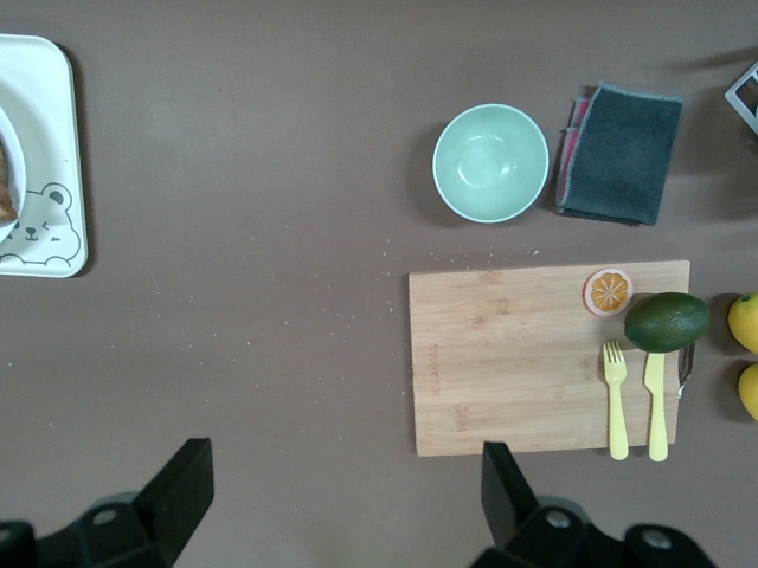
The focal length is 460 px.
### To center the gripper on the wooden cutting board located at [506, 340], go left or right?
right

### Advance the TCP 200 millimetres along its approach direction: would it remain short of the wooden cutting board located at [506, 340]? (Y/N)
Y

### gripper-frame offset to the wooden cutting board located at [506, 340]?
right 163 millimetres, down 50 millimetres, forward 380 millimetres

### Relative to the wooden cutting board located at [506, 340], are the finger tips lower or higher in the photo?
lower

